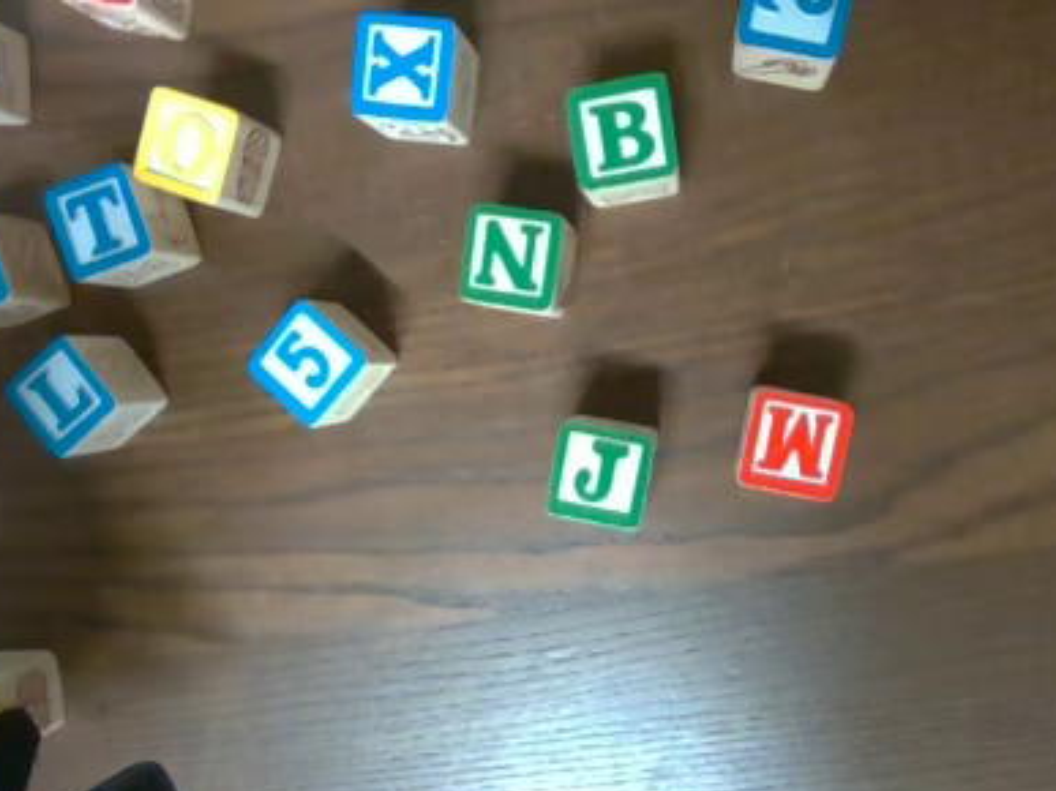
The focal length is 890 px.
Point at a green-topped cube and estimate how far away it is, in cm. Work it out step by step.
Pixel: (519, 246)
Edges: (466, 250), (571, 268)
Size in the image = √((571 - 466)² + (268 - 250)²) = 107 px
Physical size ≈ 3.2 cm
Depth = focal length · physical size / size in the image = 890 · 3.2 / 107 = 26.6 cm
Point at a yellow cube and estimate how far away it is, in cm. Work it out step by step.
Pixel: (211, 151)
Edges: (192, 196), (222, 108)
Size in the image = √((222 - 192)² + (196 - 108)²) = 93 px
Physical size ≈ 2.8 cm
Depth = focal length · physical size / size in the image = 890 · 2.8 / 93 = 26.8 cm
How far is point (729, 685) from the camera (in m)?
0.312
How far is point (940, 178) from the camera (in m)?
0.282
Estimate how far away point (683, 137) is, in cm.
28.8
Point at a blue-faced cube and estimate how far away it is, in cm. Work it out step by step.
Pixel: (416, 64)
Edges: (356, 73), (475, 83)
Size in the image = √((475 - 356)² + (83 - 73)²) = 119 px
Physical size ≈ 3.6 cm
Depth = focal length · physical size / size in the image = 890 · 3.6 / 119 = 26.9 cm
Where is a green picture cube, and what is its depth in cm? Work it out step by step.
Pixel: (618, 110)
Edges: (575, 149), (675, 132)
Size in the image = √((675 - 575)² + (149 - 132)²) = 101 px
Physical size ≈ 3.0 cm
Depth = focal length · physical size / size in the image = 890 · 3.0 / 101 = 26.4 cm
